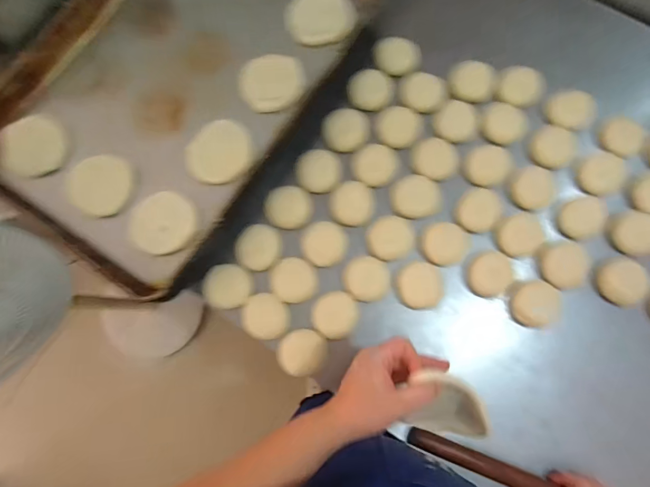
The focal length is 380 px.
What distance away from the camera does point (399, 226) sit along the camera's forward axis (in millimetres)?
584

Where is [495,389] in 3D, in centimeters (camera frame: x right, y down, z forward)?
(24.8, 21.3, 55.9)

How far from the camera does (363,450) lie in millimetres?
471

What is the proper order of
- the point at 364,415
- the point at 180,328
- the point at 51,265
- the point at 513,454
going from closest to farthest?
the point at 364,415
the point at 513,454
the point at 51,265
the point at 180,328

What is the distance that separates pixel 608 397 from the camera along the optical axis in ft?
1.777

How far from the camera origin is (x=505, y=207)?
580 millimetres

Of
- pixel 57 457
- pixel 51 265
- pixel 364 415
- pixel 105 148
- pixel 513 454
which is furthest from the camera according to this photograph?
pixel 57 457

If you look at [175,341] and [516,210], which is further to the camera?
[175,341]

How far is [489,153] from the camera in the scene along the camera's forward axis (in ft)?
1.973

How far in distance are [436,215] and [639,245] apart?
29.6 centimetres

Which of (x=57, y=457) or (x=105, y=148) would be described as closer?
(x=105, y=148)

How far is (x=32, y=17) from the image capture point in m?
0.571

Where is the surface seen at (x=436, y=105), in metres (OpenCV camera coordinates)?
(0.177, -0.220, 0.610)

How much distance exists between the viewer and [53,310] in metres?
0.719

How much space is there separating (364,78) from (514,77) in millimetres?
236

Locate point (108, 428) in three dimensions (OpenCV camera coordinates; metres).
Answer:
(-1.000, 0.856, 1.777)

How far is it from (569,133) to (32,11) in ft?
2.705

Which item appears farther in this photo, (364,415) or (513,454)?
(513,454)

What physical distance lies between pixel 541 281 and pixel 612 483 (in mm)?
286

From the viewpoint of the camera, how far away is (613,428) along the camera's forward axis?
0.536 m

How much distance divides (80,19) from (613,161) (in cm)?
85.1

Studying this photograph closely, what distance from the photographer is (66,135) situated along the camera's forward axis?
59.8 cm

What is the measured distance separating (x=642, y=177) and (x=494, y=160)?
21.5cm
